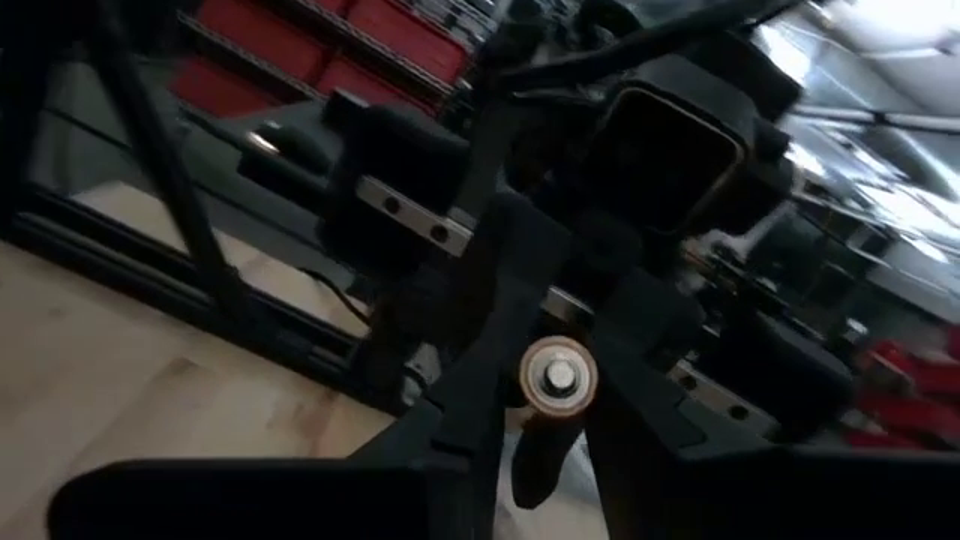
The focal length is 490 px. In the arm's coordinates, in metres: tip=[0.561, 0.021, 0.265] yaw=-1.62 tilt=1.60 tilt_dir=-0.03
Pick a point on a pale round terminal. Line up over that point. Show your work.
Pale round terminal: at (558, 377)
Going straight down, the gripper lands: below the image
Offset right in the image ≈ 0.000 m
Offset up in the image ≈ -0.018 m, ignoring height (the point only appears above the landing spot because of the viewpoint)
Image right, in the arm's axes = (cos(yaw), sin(yaw)) = (cos(-1.62), sin(-1.62)) = (-0.049, -0.999)
Image up, in the arm's axes = (-sin(yaw), cos(yaw)) = (0.999, -0.049)
Move = offset right × image right + offset up × image up = 0.000 × (-0.049, -0.999) + (-0.018) × (0.999, -0.049) = (-0.018, 0.001) m
Goal = tip + move = (0.561, 0.021) + (-0.018, 0.001) = (0.543, 0.022) m
Distance to move = √((-0.018)² + 0.001²) = 0.018 m
Lined up to begin with (within 0.02 m)? 0.018 < 0.02, so yes
